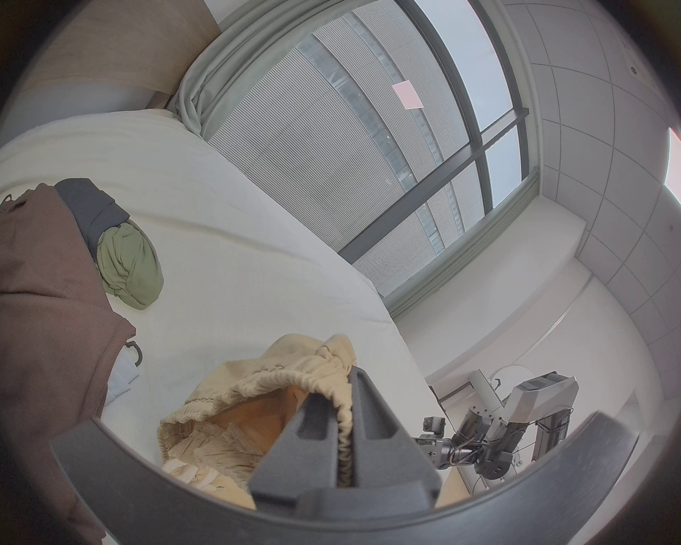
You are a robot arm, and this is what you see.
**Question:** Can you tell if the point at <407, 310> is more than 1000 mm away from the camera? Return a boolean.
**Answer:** True

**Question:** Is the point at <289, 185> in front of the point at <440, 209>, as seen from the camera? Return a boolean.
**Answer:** True

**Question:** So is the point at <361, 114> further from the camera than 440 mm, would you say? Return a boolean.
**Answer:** True

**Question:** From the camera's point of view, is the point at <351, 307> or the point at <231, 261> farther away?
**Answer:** The point at <351, 307> lies farther out.

